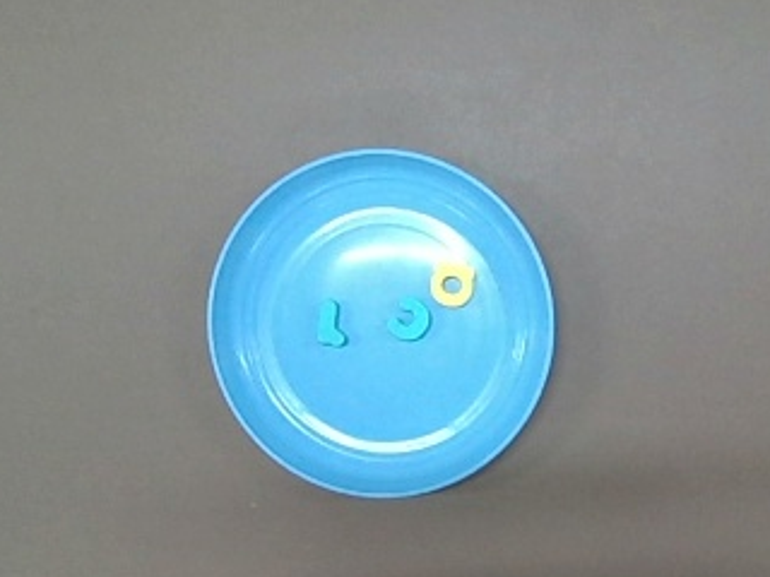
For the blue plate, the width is 197 mm.
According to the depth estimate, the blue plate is 546 mm from the camera.
